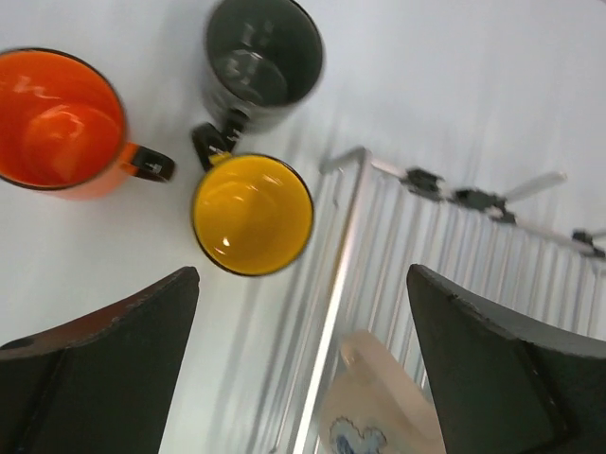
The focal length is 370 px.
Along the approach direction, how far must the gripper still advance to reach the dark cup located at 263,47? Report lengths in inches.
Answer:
Close to 9.8 in.
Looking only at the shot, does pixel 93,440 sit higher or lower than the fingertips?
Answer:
Pixel 93,440 is lower in the shot.
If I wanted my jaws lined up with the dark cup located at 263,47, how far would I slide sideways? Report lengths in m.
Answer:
0.035 m left to line up with the dark cup located at 263,47.
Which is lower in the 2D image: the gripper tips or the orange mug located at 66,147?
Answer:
The gripper tips are lower in the 2D image.
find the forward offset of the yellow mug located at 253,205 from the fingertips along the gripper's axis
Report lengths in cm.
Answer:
Still 15.0 cm.
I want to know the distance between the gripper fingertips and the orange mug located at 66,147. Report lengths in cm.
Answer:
Looks like 25.3 cm.
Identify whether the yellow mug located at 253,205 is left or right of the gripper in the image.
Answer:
Confirmed: left.
